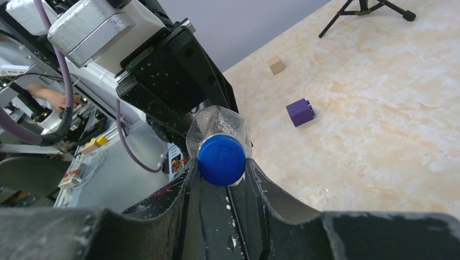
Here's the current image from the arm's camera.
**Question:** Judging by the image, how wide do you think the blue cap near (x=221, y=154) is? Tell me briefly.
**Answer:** Something like 2.8 cm.

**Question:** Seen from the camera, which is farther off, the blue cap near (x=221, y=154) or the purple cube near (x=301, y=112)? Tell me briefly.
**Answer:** The purple cube, by depth.

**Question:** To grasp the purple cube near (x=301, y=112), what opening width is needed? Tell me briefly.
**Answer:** Somewhere near 4.1 cm.

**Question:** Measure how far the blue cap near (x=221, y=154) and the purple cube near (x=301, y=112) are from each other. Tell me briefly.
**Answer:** I get 32.2 cm.

